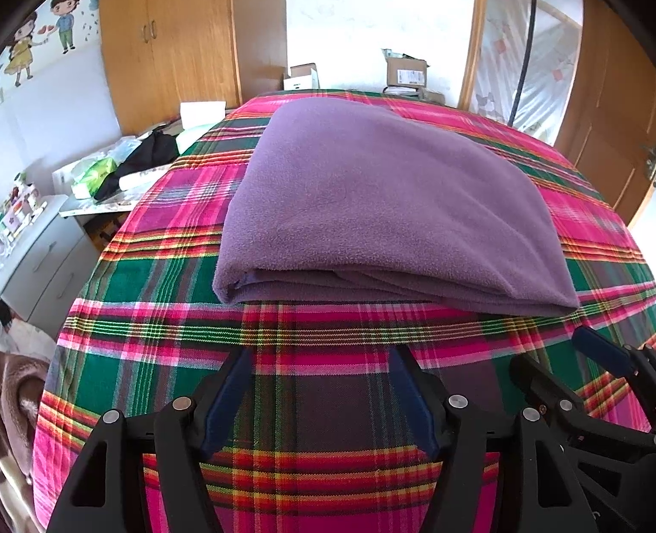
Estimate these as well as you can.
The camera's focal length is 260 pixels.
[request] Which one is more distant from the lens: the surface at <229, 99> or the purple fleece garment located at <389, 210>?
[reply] The surface at <229, 99>.
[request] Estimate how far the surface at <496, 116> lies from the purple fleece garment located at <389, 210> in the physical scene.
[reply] 187.0 centimeters.
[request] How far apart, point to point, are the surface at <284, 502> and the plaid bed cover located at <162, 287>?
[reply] 15.4 centimeters.
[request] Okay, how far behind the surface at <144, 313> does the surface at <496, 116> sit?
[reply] 114.1 centimeters.
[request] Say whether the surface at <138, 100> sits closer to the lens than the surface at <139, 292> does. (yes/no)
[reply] No.
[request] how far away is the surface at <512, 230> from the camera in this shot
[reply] 15.4 centimeters.
